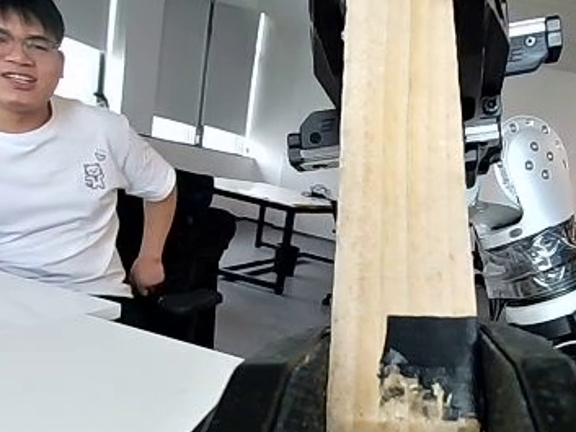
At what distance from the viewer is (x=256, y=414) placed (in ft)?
0.205

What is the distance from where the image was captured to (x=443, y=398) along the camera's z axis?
0.080 meters

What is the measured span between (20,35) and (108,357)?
0.674 m

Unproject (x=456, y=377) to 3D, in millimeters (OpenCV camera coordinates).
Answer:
(29, 28, 81)

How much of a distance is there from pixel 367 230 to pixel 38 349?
27.05 inches

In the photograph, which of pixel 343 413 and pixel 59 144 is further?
pixel 59 144

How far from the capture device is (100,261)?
4.197 ft

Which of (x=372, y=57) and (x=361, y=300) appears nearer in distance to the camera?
(x=361, y=300)

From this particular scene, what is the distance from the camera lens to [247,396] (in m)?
0.066

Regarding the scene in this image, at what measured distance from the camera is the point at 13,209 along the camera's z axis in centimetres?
115.1

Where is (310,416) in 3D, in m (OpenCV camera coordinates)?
(0.003, 0.030, 0.073)

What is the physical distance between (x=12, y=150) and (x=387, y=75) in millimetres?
1155

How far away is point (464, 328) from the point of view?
0.284ft

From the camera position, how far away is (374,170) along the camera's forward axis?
109 millimetres

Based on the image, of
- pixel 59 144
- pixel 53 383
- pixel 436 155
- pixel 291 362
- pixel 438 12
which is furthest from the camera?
pixel 59 144

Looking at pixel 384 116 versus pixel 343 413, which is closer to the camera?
pixel 343 413

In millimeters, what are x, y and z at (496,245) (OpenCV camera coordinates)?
(136, 17, 309)

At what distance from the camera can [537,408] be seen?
5.5 centimetres

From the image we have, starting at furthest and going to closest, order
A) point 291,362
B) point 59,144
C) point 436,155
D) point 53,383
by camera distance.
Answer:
point 59,144, point 53,383, point 436,155, point 291,362

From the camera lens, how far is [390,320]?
0.281 feet

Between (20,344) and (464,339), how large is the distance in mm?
718

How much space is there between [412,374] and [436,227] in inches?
1.23

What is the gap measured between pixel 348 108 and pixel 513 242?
0.227 meters
